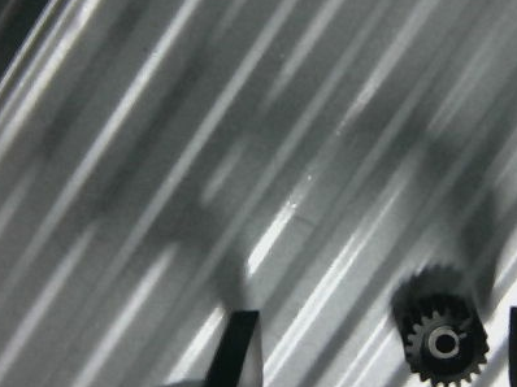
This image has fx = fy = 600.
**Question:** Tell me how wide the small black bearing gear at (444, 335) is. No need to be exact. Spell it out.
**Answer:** two centimetres

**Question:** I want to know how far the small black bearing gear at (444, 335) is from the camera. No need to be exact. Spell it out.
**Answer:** fifteen centimetres

